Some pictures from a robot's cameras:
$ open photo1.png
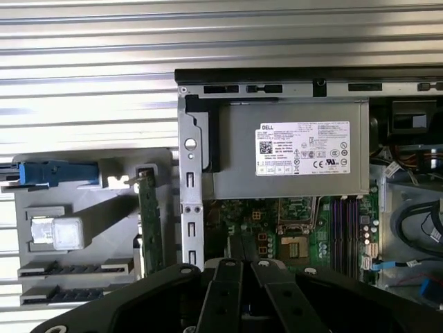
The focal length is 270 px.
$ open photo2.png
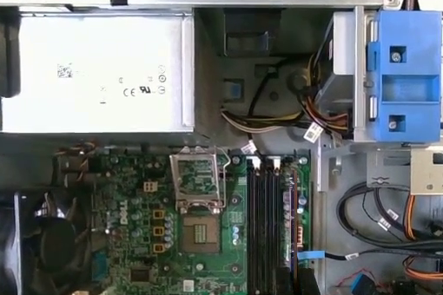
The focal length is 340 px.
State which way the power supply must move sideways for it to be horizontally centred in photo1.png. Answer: left
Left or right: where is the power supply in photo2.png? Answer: left
